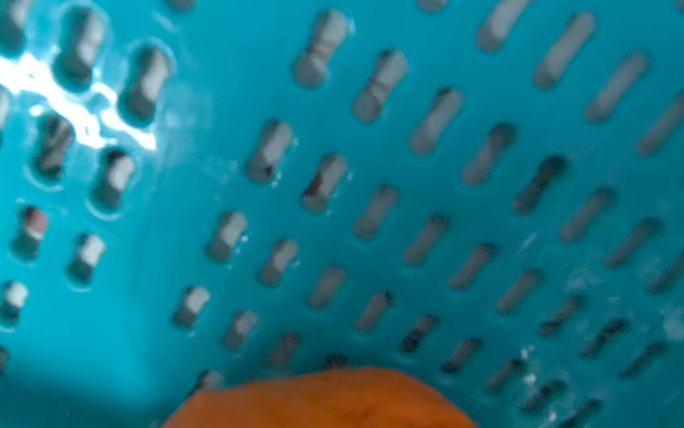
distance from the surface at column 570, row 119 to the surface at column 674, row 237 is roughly 31 mm
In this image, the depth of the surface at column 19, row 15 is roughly 82 mm.
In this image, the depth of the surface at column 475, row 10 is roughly 80 mm.
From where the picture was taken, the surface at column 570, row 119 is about 89 mm away.
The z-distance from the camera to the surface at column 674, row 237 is 100 mm.
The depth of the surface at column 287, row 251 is 102 mm.
